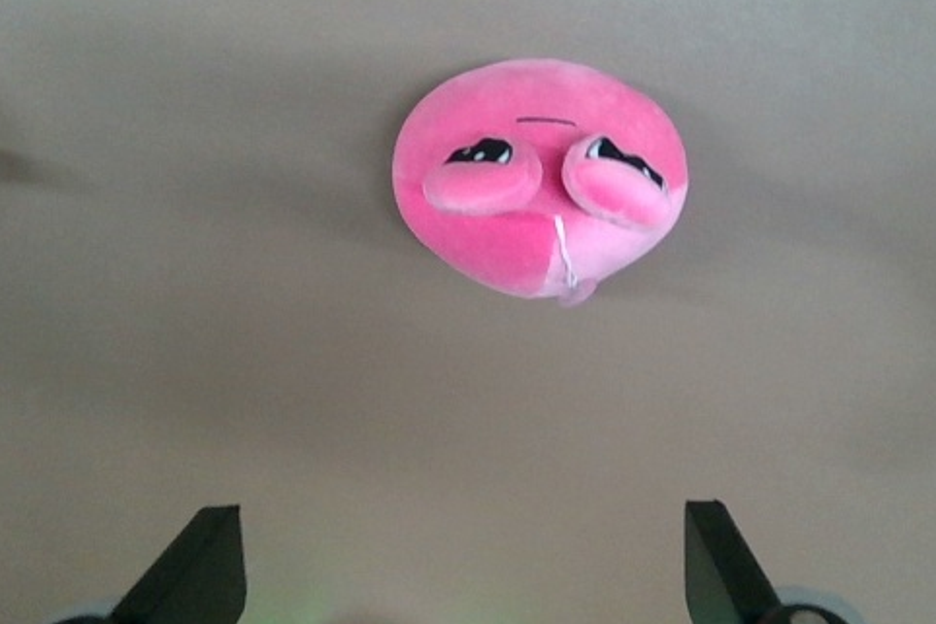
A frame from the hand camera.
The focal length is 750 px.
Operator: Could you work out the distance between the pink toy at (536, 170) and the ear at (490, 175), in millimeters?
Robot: 28 millimeters
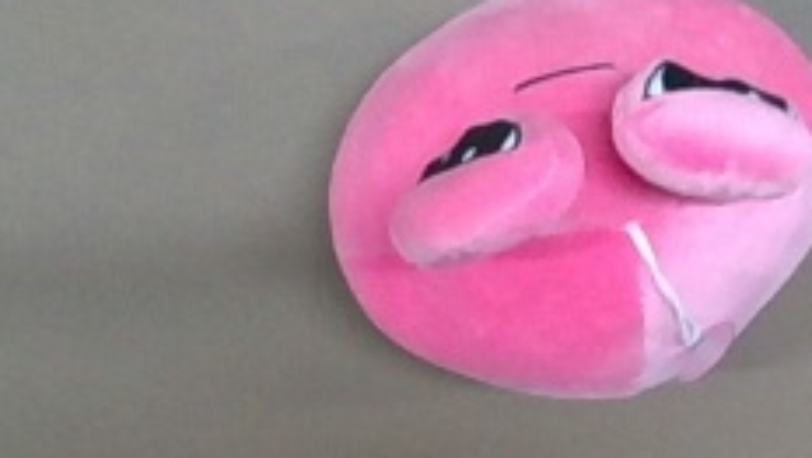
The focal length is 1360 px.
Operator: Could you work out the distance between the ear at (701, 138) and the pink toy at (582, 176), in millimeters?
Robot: 52 millimeters
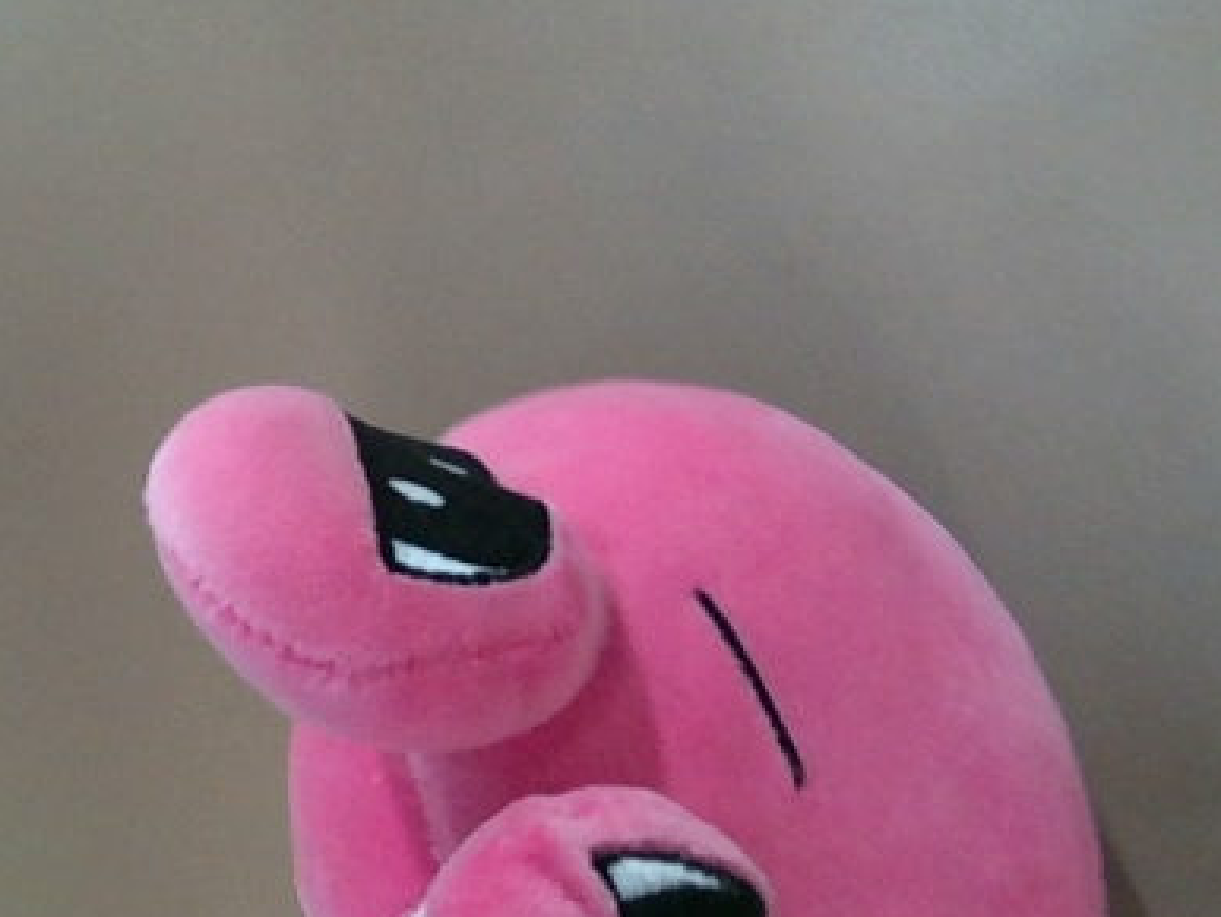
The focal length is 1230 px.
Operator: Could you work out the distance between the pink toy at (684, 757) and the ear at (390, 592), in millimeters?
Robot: 53 millimeters
